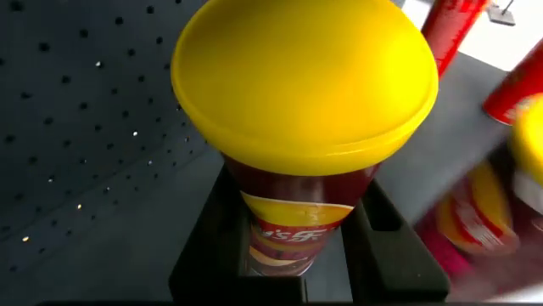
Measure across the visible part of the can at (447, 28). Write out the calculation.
Physical size ~ 5.9 cm
Opposite edges: (428, 16), (463, 38)
Size in pixels = sqrt((463 - 428)**2 + (38 - 16)**2) = 41 px
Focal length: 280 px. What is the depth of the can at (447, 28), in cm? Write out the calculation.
Distance = focal length * physical size / size in pixels = 280 * 5.9 / 41 = 40.3 cm
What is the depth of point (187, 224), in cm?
29.3
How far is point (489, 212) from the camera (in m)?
0.138
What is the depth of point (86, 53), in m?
0.213
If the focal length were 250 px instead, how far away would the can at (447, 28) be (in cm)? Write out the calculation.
Distance = focal length * physical size / size in pixels = 250 * 5.9 / 41 = 36.0 cm
